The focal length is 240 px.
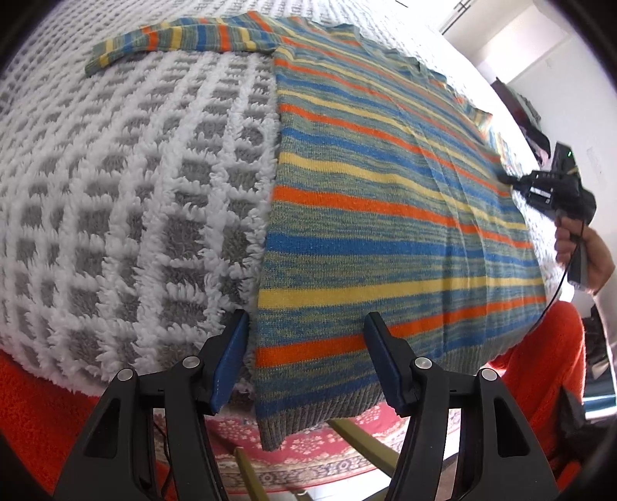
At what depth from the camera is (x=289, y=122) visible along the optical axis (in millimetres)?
141

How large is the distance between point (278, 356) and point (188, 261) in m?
0.058

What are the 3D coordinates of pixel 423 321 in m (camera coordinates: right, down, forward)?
(0.072, 0.042, 0.128)

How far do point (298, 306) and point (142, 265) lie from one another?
0.074m

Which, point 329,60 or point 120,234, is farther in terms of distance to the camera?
point 329,60

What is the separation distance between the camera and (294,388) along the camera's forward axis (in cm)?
9.6

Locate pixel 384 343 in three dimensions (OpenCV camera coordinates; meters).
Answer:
(0.032, 0.036, 0.087)

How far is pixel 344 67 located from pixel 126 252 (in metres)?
0.270

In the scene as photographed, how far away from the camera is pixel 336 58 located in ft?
0.676

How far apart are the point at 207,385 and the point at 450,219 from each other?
192 millimetres

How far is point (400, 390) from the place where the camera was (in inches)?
2.55

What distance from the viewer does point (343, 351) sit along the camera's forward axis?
10.7 centimetres

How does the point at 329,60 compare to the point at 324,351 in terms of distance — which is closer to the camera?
the point at 324,351

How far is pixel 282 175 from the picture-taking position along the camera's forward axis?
12.3cm

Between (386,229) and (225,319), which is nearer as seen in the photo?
(225,319)

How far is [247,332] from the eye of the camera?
9.6 cm

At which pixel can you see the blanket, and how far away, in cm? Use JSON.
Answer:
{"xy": [127, 200], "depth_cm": 9.0}

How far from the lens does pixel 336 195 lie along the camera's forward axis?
0.130 metres
